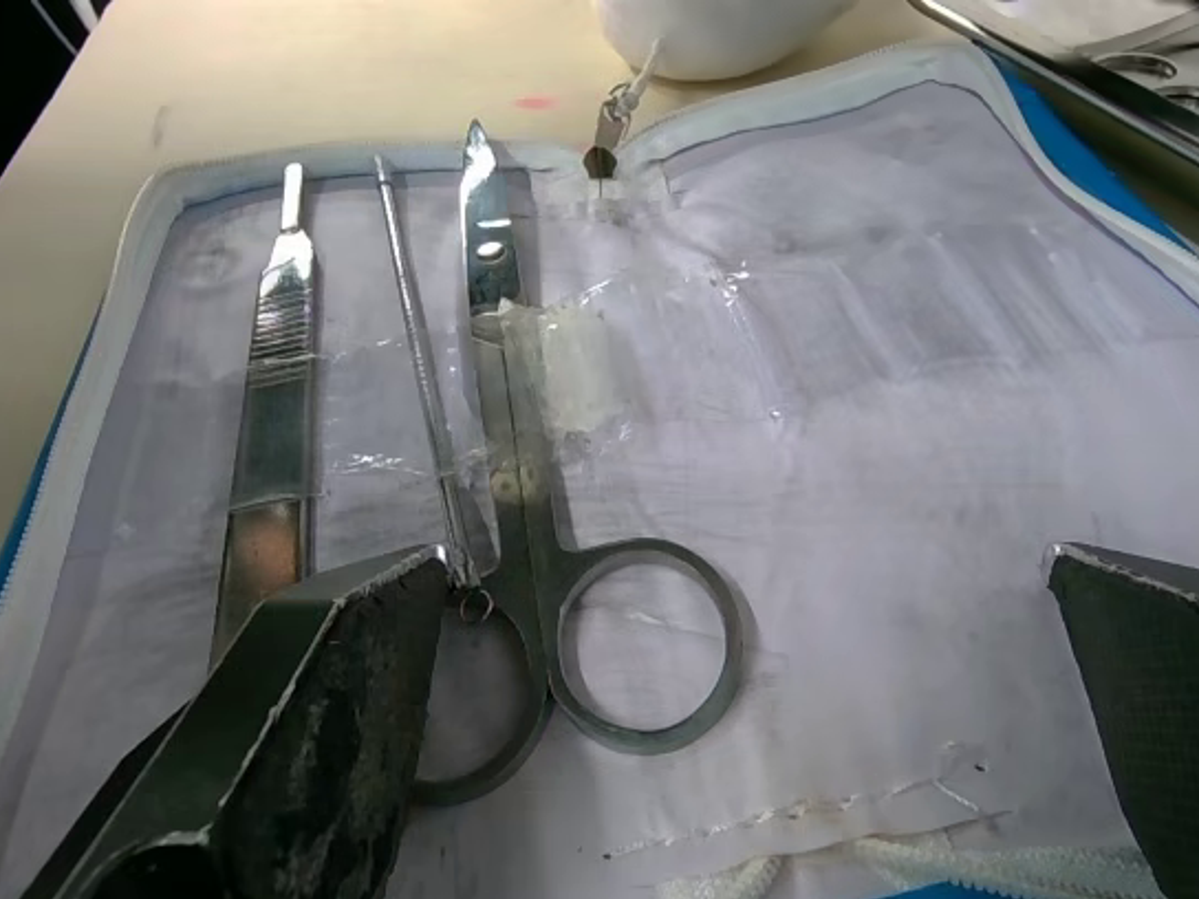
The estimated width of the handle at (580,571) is 2cm.
